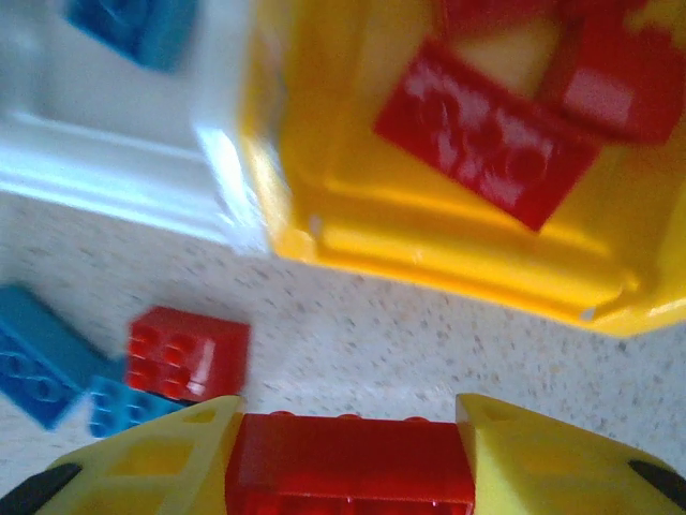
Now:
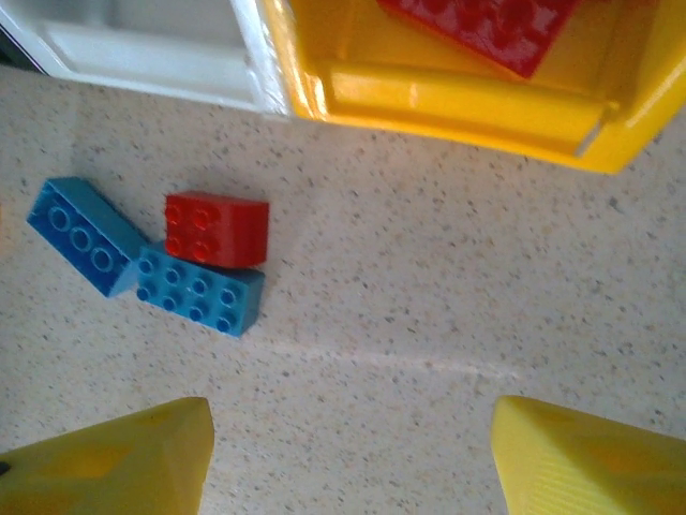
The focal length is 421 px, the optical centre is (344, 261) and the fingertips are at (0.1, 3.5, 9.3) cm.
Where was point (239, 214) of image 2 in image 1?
[218, 346]
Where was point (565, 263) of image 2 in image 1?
[571, 401]
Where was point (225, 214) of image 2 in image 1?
[200, 347]
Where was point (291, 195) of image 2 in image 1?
[277, 319]
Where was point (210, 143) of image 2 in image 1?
[180, 256]
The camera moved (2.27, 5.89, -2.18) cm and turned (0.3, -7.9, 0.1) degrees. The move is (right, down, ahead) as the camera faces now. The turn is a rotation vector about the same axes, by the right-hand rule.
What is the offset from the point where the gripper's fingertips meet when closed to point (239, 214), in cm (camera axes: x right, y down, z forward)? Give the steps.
Match in image 1: (218, 346)
Lens distortion: small
Corrected for the turn = (218, 346) rotated by (-0.3, 7.9, -0.1) degrees = (279, 346)
Parallax in y = 346 − 214 = 132 px
Pixels from centre = 346 − 261 = 85 px
Depth = (focal length × move down − pixels from centre × move ahead) / parallax = (421 × 5.89 − 85 × (-2.18)) / 132 = (2479.69 − (-185.3)) / 132 = 2664.99 / 132 = 20.2 cm
Right of the camera = (x − centre x) × depth / focal length = (239 − 344) × 20.2 / 421 = -5.0 cm
Down from the camera = (y − centre y) × depth / focal length = (214 − 261) × 20.2 / 421 = -2.3 cm
Offset = (right, down, depth) − fingertips = (-5.0, -2.3, 20.2) − (0.1, 3.5, 9.3) = (-5.1, -5.8, 10.9) cm
If I closed now, would that point be between the fingertips? no
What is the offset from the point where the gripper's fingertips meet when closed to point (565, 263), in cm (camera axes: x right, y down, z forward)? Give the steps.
Match in image 1: (571, 401)
Lens distortion: small
Corrected for the turn = (571, 401) rotated by (-0.3, 7.9, -0.1) degrees = (653, 416)
Parallax in y = 416 − 263 = 153 px
Pixels from centre = 416 − 261 = 155 px
Depth = (focal length × move down − pixels from centre × move ahead) / parallax = (421 × 5.89 − 155 × (-2.18)) / 153 = (2479.69 − (-337.9)) / 153 = 2817.59 / 153 = 18.4 cm
Right of the camera = (x − centre x) × depth / focal length = (565 − 344) × 18.4 / 421 = 9.7 cm
Down from the camera = (y − centre y) × depth / focal length = (263 − 261) × 18.4 / 421 = 0.1 cm
Offset = (right, down, depth) − fingertips = (9.7, 0.1, 18.4) − (0.1, 3.5, 9.3) = (9.6, -3.4, 9.1) cm
If I closed now, would that point be between the fingertips? no
